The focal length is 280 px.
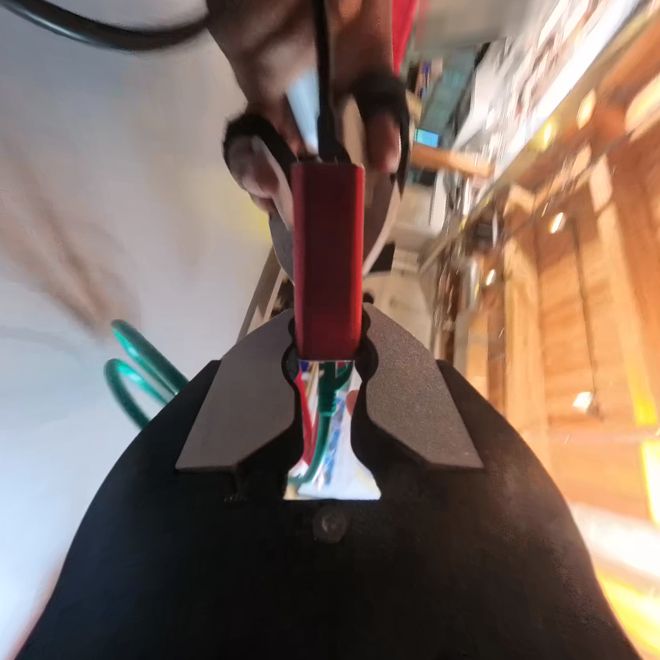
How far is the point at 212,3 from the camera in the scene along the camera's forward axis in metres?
0.118

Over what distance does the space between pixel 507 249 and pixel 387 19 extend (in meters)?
4.582

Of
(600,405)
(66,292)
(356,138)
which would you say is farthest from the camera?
(600,405)

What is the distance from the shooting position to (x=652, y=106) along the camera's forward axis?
270.3cm

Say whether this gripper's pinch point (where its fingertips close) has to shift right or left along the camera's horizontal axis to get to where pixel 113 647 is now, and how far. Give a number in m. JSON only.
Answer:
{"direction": "left", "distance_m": 0.029}

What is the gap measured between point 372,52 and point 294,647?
8.02 inches

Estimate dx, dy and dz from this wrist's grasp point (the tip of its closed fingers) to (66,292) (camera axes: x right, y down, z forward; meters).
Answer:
(-0.143, -0.012, 0.006)

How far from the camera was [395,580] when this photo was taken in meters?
0.043

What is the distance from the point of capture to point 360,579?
43mm

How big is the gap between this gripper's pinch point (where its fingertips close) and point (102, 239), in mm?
143

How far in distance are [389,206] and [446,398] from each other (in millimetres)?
102

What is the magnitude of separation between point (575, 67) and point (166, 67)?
14.031 ft

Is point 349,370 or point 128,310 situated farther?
point 128,310

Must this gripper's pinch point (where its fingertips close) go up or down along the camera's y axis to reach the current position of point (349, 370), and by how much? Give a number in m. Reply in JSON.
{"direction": "down", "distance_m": 0.025}

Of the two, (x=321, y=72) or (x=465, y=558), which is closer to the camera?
(x=465, y=558)

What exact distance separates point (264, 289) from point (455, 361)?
3.571 meters

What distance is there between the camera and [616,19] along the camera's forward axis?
91.46 inches

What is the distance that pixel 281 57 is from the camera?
12.6 cm

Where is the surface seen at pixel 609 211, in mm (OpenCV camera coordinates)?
(2516, -1064, 2489)

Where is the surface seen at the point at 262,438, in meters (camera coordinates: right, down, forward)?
(-0.017, 0.027, 0.068)

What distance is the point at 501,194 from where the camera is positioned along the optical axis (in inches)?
171.04

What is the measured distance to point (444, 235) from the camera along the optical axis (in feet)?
15.628

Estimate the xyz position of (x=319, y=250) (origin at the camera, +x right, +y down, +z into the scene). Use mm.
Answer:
(-3, -26, 90)

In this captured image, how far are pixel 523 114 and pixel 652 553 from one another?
17.768 feet

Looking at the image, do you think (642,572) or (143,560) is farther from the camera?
(642,572)

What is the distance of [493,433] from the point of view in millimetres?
70

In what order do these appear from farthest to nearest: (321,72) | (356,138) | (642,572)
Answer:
1. (642,572)
2. (356,138)
3. (321,72)
